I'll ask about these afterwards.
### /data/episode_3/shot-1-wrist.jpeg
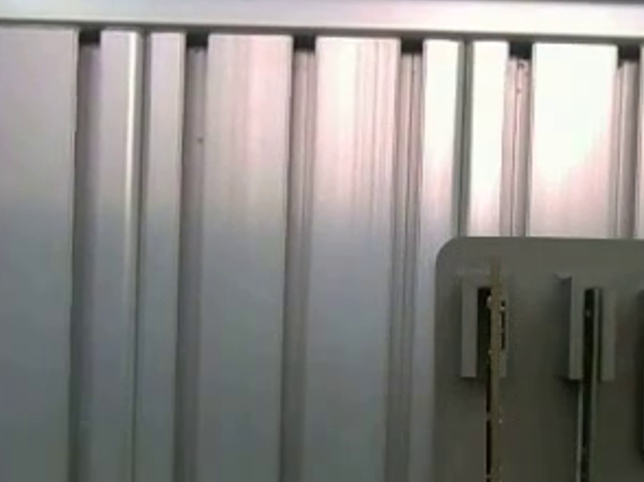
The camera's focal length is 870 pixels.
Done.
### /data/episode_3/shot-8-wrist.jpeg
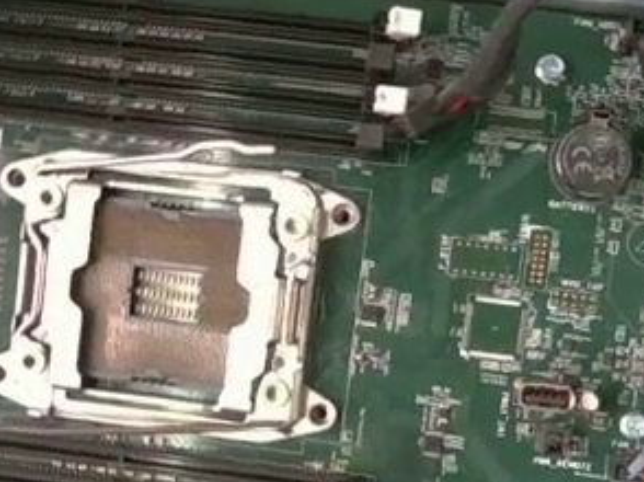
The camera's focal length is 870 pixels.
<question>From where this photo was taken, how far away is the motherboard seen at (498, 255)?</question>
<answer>approx. 23.9 cm</answer>
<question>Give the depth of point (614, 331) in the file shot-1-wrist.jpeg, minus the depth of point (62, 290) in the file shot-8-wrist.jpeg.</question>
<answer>4.3 cm</answer>
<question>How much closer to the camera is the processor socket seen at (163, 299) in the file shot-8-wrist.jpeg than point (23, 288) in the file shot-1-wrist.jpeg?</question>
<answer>8.7 cm</answer>
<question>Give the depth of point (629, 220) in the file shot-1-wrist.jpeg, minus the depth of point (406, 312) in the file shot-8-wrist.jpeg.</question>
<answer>6.9 cm</answer>
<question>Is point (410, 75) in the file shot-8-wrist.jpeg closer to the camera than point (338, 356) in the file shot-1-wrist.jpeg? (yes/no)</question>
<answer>yes</answer>
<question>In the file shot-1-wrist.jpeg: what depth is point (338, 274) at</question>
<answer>approx. 32.3 cm</answer>
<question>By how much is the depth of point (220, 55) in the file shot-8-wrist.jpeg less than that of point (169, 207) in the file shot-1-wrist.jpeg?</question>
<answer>8.3 cm</answer>
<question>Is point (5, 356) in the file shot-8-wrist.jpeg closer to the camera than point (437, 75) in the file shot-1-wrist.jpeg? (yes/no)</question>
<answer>yes</answer>
